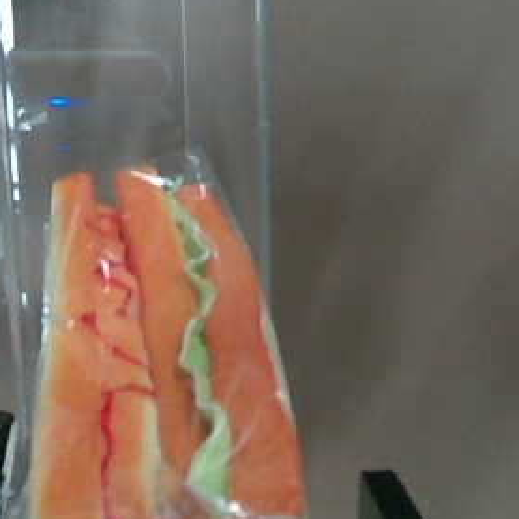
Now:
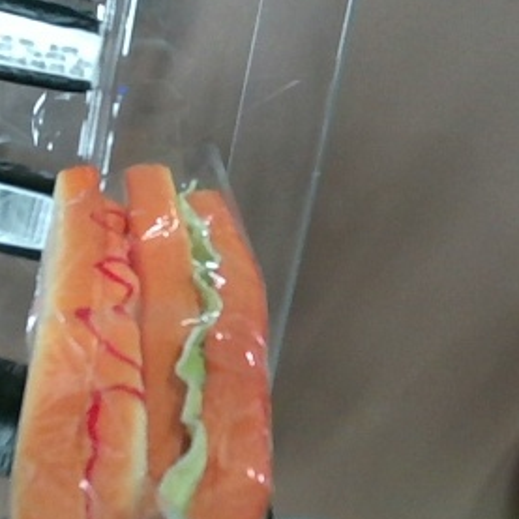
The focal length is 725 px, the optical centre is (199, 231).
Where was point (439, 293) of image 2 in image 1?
[449, 231]
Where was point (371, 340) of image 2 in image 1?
[387, 298]
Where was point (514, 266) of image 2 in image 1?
out of view
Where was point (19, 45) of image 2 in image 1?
out of view
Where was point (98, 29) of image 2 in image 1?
out of view
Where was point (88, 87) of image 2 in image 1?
out of view
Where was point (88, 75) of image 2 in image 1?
out of view
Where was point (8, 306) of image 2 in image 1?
out of view
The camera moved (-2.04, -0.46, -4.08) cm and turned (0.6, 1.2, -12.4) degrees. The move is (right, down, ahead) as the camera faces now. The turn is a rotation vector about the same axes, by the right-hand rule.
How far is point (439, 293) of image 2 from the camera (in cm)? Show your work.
In image 1: (449, 231)
Lens distortion: small
Without the rotation = (449, 231) rotated by (-0.6, -1.2, 12.4) degrees = (426, 290)
Shift in x = 426 − 439 = -13 px
Pixels from centre = 426 − 199 = 227 px
Depth = (focal length × move right − pixels from centre × move ahead) / shift = (725 × (-2.04) − 227 × (-4.08)) / (-13) = (-1479 − (-926.16)) / (-13) = -552.84 / (-13) = 42.5 cm
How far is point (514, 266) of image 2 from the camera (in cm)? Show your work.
In image 1: out of view, so can't triangulate
Estimated depth ≈ 43.1 cm
